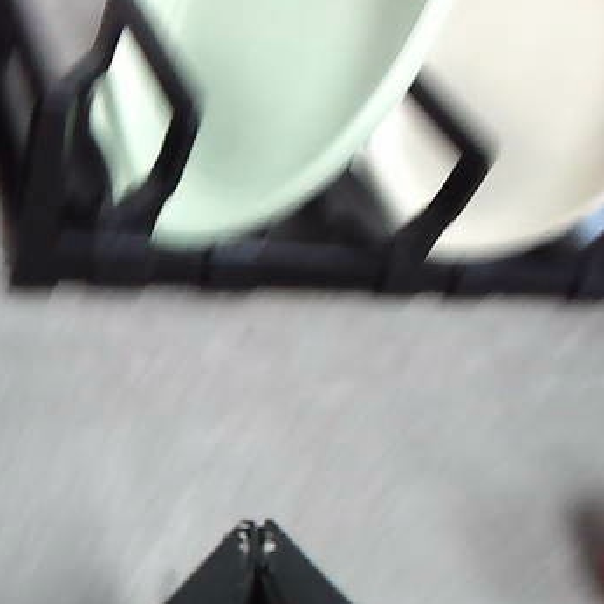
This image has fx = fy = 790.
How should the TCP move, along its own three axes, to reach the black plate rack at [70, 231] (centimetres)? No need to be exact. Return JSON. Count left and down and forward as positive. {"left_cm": 7, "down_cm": -2, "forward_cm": 18}
